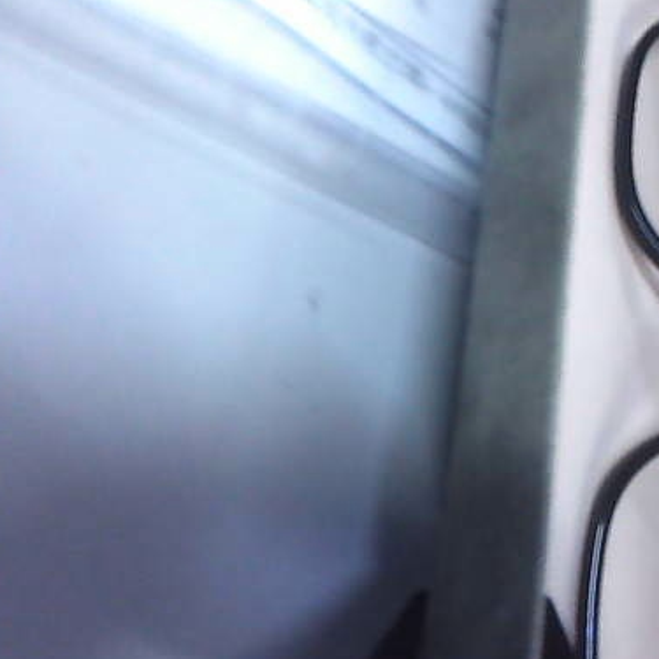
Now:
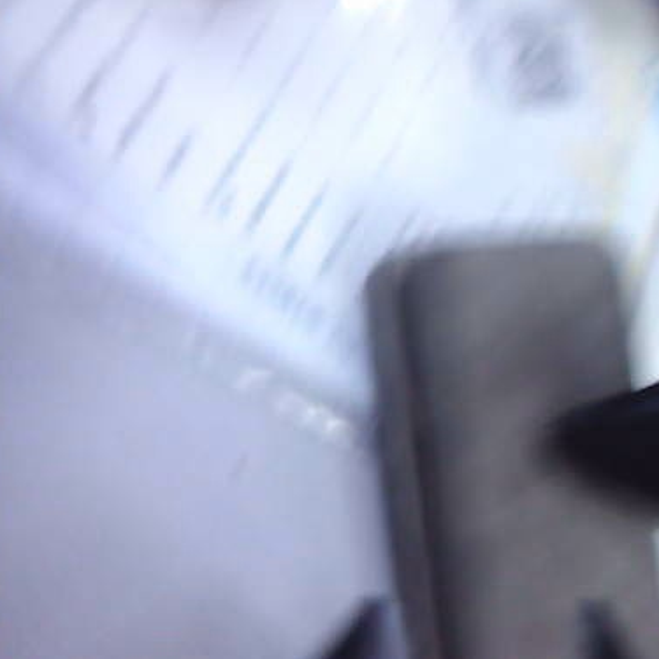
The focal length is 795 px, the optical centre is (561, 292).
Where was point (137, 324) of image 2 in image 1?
[58, 40]
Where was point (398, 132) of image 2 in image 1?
out of view
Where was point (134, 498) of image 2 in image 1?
[99, 332]
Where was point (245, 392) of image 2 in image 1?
[263, 161]
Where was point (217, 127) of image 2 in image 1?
out of view
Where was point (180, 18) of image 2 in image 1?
out of view
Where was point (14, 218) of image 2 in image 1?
out of view
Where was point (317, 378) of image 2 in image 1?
[377, 139]
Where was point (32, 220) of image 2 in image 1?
out of view
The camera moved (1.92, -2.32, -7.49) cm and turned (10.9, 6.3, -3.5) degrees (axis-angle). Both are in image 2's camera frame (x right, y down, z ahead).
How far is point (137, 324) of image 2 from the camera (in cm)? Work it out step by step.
Match in image 1: (58, 40)
Lens distortion: small
Corrected for the turn = (58, 40) rotated by (-10.9, -6.3, 3.5) degrees = (-34, 153)
Disparity in x = -34 - 137 = -171 px
Pixels from centre = -34 - 561 = -595 px
Depth = (focal length * move right - pixels from centre * move ahead) / disparity = (795 * 1.92 - (-595) * (-7.49)) / (-171) = (1526.4 - 4456.55) / (-171) = -2930.15 / (-171) = 17.1 cm
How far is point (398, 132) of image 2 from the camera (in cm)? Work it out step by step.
Match in image 1: out of view, so can't triangulate
Depth by eye ≈ 21.7 cm
